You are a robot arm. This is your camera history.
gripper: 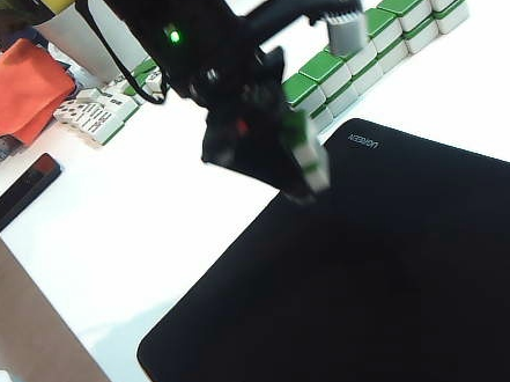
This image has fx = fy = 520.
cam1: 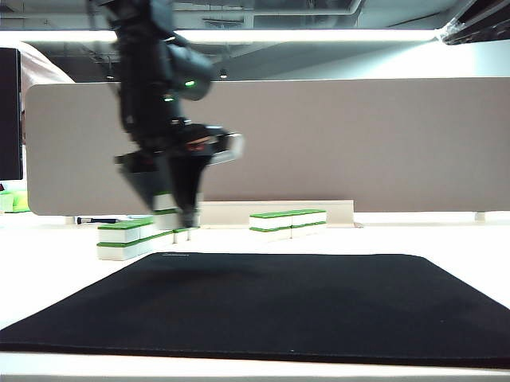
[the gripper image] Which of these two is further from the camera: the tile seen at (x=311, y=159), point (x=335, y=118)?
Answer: point (x=335, y=118)
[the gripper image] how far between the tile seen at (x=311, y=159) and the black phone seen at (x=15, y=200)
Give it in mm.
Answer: 556 mm
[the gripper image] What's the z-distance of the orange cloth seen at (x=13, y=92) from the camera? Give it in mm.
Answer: 888 mm
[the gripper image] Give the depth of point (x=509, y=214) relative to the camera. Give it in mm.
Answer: 333 mm
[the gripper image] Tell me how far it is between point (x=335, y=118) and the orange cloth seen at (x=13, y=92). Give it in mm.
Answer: 602 mm
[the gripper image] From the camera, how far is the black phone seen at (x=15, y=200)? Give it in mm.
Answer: 765 mm
